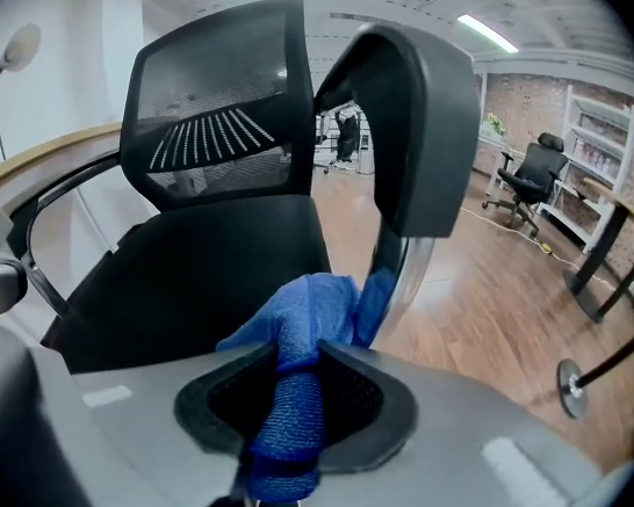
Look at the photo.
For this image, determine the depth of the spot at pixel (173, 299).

approx. 188 mm

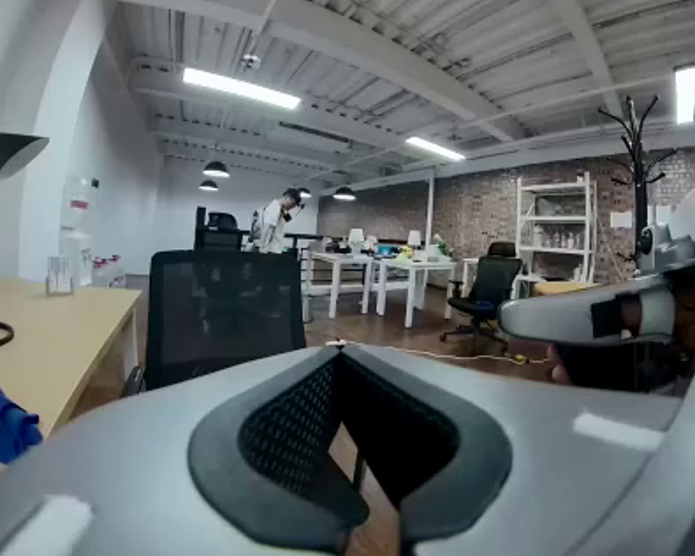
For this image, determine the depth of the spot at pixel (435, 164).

approx. 5162 mm

